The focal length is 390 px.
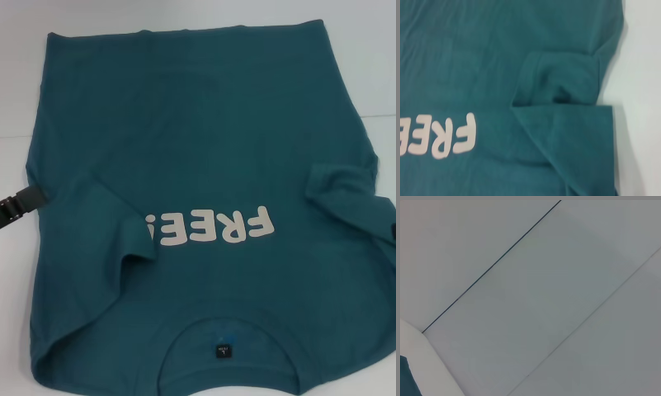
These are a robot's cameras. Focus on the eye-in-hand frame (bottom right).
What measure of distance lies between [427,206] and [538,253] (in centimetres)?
37.0

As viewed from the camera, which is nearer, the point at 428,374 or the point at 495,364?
the point at 428,374

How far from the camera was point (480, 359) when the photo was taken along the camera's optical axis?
3.767ft

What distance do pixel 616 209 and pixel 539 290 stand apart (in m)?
0.33

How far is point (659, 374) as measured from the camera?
0.92m

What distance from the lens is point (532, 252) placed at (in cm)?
124.6

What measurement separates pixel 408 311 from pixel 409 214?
31.6 cm

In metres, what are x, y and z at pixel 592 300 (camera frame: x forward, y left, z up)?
(1.091, -0.171, -0.008)

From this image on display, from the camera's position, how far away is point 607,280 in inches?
43.35

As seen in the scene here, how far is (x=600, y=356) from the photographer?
3.296 ft

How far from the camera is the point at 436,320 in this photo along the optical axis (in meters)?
1.27

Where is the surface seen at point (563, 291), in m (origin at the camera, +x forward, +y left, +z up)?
(1.142, -0.097, 0.019)

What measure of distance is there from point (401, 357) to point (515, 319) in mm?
408

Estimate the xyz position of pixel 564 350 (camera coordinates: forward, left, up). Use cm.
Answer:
(105.4, -9.2, -14.4)

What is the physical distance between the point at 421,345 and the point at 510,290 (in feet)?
1.03

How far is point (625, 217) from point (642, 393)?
0.52m

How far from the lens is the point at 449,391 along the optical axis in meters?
1.00

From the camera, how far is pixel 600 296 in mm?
1087

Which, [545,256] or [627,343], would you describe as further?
[545,256]

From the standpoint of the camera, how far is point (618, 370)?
966mm

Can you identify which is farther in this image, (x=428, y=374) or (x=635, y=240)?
(x=635, y=240)
